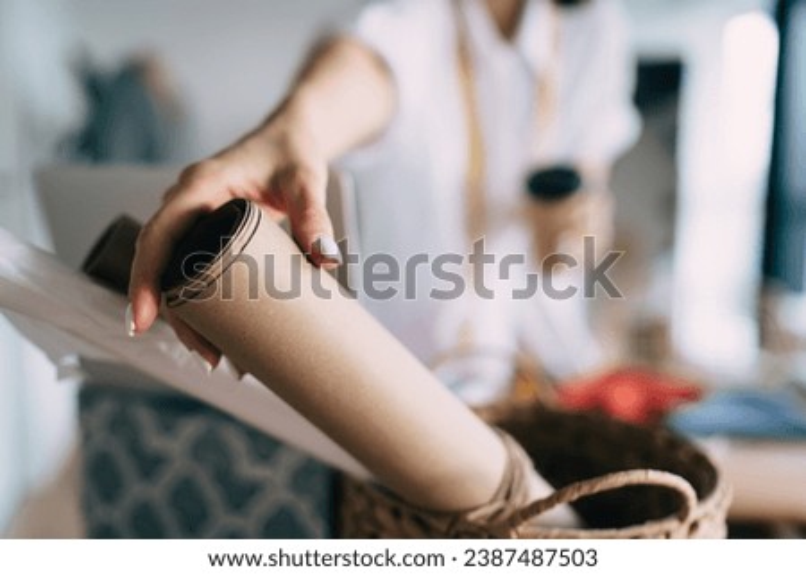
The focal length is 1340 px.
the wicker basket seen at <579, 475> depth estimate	1.299 m.
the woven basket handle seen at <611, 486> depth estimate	0.995 m.
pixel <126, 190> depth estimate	1.250 m.
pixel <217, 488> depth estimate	1.330 m.
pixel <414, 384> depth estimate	1.023 m.
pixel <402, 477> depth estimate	1.040 m.
